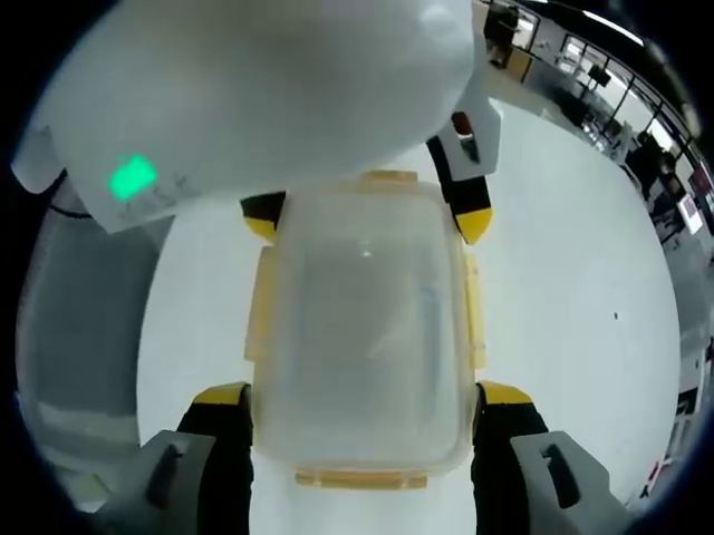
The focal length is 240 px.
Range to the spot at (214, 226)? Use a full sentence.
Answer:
Seen from the camera, the spot at (214, 226) lies at a depth of 219 mm.
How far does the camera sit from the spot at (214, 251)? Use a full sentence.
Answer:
The distance from the camera to the spot at (214, 251) comes out to 208 mm.
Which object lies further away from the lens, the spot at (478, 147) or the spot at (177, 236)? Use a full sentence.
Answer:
Given the spot at (478, 147) and the spot at (177, 236), the farther one from the lens is the spot at (177, 236).
